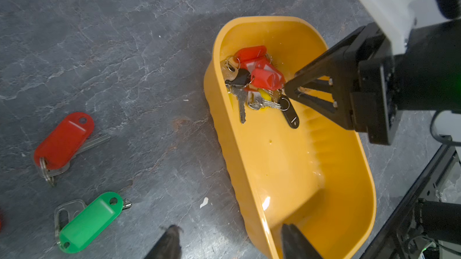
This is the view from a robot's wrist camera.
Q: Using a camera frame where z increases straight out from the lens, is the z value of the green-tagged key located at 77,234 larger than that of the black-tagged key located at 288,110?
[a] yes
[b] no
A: [b]
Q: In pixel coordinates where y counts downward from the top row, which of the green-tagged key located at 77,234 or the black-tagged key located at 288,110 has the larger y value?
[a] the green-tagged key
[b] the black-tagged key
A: [a]
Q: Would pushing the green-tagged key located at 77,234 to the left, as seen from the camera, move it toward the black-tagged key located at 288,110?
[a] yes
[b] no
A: [b]
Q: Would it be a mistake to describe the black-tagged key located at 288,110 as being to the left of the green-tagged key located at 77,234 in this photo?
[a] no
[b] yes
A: [b]
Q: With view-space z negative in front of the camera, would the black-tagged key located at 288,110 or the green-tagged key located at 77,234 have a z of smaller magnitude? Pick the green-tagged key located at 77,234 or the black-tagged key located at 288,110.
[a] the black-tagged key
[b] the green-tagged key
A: [b]
